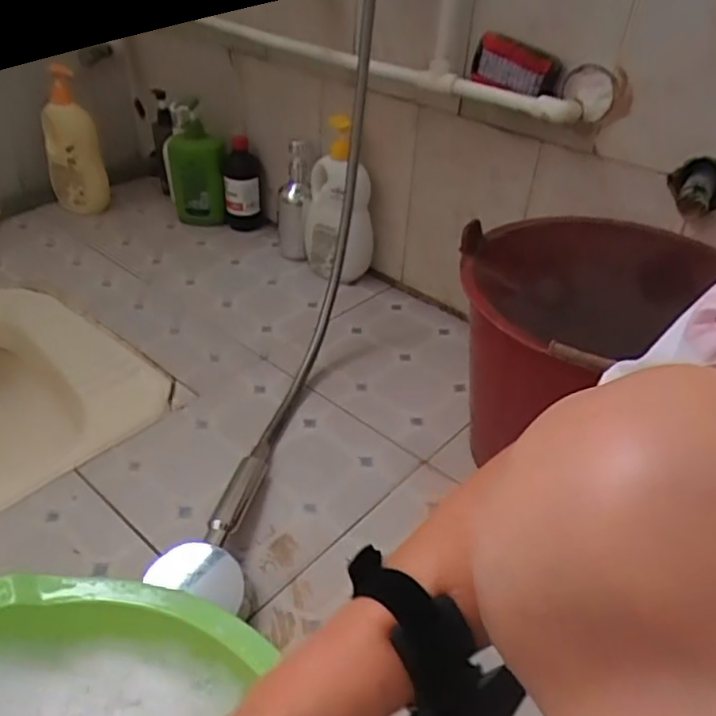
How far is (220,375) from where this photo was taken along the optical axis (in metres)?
0.905

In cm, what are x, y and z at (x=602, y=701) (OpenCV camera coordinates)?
(7.8, 10.9, 20.0)

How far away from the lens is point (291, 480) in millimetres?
740

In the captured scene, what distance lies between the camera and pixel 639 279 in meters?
0.763

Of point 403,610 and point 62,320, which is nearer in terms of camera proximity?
point 403,610

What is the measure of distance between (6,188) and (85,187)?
0.666ft

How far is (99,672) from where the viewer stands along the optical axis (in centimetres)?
42.5

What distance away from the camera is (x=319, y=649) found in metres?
0.290

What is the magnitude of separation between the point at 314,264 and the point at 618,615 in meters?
0.953

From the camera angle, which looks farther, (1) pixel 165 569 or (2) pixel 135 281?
(2) pixel 135 281

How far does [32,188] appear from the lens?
4.300ft

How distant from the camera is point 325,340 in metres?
0.949

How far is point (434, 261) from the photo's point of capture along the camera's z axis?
1.014 m

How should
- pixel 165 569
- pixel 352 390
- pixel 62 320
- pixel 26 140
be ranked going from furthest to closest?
pixel 26 140 → pixel 62 320 → pixel 352 390 → pixel 165 569

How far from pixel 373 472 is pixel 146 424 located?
0.307 meters

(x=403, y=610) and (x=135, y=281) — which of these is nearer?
(x=403, y=610)

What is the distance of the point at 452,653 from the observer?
1.002 ft

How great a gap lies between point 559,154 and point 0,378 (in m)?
0.923

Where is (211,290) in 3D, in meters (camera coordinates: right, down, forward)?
(-0.250, -0.115, 1.068)

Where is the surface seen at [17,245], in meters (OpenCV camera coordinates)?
(-0.622, -0.206, 1.146)

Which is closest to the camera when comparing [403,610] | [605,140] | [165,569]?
[403,610]

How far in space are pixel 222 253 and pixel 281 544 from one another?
2.128 ft

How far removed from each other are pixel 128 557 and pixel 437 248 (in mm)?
629
